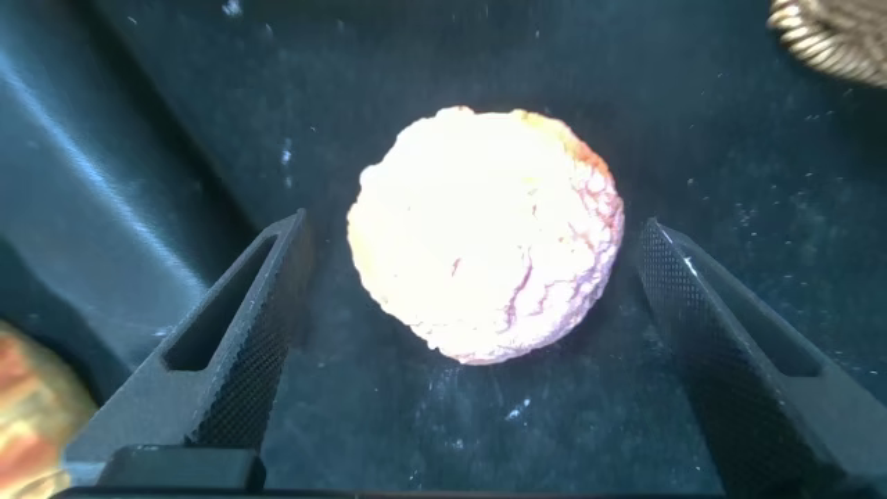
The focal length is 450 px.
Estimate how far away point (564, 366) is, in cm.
16.0
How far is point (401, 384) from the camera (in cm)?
16.7
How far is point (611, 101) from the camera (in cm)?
15.0
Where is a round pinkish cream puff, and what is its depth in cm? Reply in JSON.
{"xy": [484, 237], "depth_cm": 10.5}
